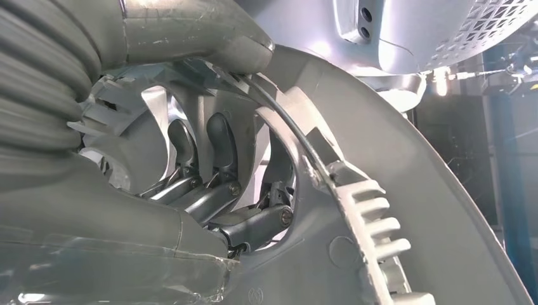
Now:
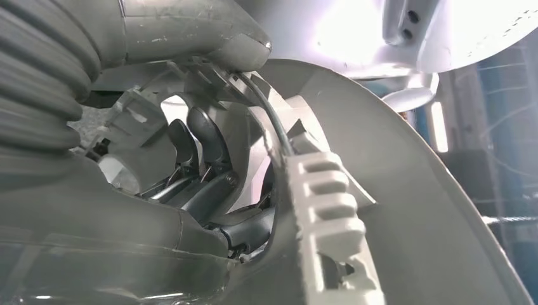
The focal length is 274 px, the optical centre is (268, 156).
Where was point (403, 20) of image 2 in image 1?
[358, 17]
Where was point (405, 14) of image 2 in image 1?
[360, 11]
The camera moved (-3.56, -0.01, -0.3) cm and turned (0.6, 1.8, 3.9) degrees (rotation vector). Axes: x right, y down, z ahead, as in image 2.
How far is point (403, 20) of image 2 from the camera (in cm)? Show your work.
Same point in image 1: (358, 17)
Lens distortion: small
Without the rotation = (358, 17) rotated by (-0.6, -1.8, -3.9) degrees = (339, 16)
Parallax in x = 339 - 403 = -64 px
Pixels from centre = 339 - 268 = 71 px
Depth = (focal length * move right - pixels from centre * move ahead) / parallax = (274 * (-3.56) - 71 * (-0.3)) / (-64) = (-975.44 - (-21.3)) / (-64) = -954.14 / (-64) = 14.9 cm
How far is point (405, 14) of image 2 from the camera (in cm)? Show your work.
Same point in image 1: (360, 11)
Lens distortion: small
Without the rotation = (360, 11) rotated by (-0.6, -1.8, -3.9) degrees = (340, 10)
Parallax in x = 340 - 405 = -65 px
Pixels from centre = 340 - 268 = 72 px
Depth = (focal length * move right - pixels from centre * move ahead) / parallax = (274 * (-3.56) - 72 * (-0.3)) / (-65) = (-975.44 - (-21.6)) / (-65) = -953.84 / (-65) = 14.7 cm
